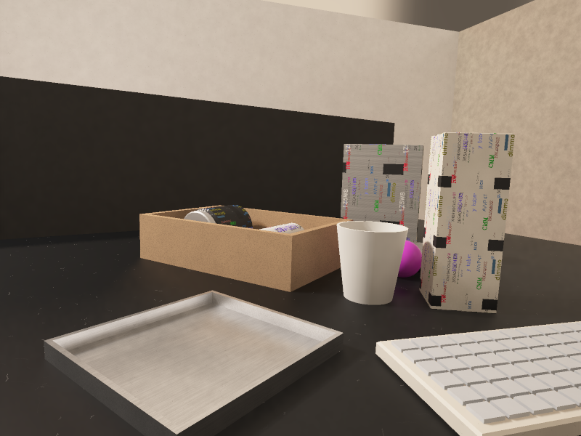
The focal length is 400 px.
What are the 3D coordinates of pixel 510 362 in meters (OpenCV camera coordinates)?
(0.176, 0.116, 0.322)

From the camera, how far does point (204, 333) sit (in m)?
0.388

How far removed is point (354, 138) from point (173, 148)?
1.921ft

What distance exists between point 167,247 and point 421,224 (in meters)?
0.799

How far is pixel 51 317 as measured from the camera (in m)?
0.421

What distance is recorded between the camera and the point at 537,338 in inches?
14.46

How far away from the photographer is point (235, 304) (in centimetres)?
44.7

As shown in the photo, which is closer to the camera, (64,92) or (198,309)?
(198,309)

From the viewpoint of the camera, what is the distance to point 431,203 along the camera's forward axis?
1.663 feet

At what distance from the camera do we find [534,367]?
313 millimetres

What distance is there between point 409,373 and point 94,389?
23.0cm

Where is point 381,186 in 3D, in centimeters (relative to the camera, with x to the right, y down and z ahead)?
(18.5, -6.4, 81.6)

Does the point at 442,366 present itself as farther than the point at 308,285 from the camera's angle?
No

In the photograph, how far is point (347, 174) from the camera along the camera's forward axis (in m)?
0.837

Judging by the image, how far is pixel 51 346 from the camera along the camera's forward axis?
325 millimetres

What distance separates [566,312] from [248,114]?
823mm

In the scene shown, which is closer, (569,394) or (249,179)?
(569,394)
